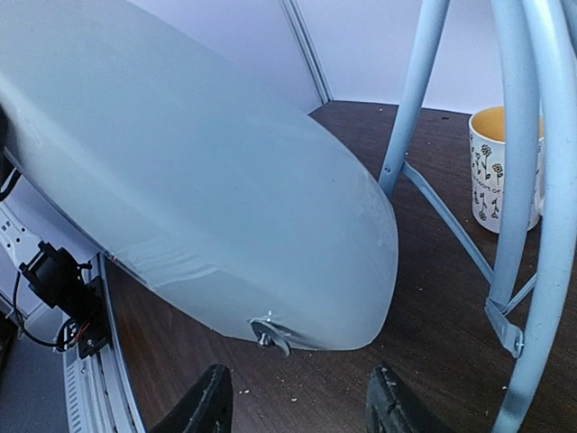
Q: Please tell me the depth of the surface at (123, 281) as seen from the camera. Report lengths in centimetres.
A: 49.1
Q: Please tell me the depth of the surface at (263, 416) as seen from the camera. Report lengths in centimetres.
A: 23.6
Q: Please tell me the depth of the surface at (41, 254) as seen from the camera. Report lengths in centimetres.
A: 35.0
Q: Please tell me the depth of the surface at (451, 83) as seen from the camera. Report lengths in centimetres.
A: 51.6
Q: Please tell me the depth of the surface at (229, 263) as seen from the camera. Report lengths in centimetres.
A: 9.0
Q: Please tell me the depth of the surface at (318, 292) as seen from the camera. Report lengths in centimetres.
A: 10.9
